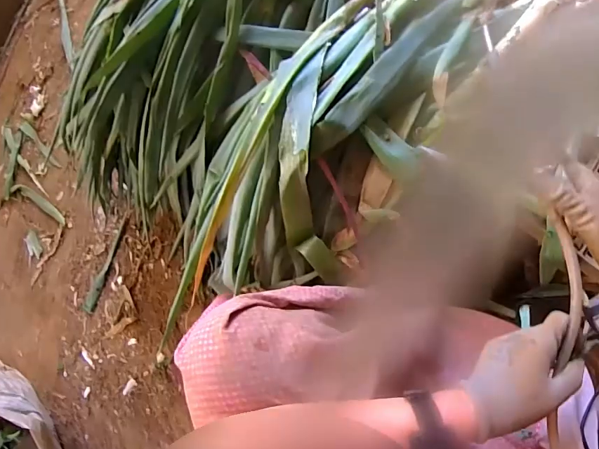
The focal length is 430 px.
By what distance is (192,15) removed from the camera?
597 mm

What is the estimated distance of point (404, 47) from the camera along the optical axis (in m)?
0.487

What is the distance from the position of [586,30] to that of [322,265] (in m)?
0.513

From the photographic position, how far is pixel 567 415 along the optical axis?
16.33 inches

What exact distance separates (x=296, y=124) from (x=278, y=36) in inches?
7.19

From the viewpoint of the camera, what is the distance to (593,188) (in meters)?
0.335

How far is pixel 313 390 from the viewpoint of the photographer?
355 millimetres

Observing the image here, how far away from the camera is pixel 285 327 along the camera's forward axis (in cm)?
38.3

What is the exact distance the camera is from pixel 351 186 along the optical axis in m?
0.535

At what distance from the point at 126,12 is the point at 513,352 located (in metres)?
0.780

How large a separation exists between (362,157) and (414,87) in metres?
0.109

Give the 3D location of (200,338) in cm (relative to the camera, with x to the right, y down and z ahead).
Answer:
(-9.4, 9.8, 37.5)

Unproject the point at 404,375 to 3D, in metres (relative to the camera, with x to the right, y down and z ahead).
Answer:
(0.112, 0.170, 0.455)

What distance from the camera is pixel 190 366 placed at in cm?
36.5

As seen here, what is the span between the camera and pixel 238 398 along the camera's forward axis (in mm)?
340

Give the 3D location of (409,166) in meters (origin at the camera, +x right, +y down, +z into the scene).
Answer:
(0.133, -0.073, 0.519)
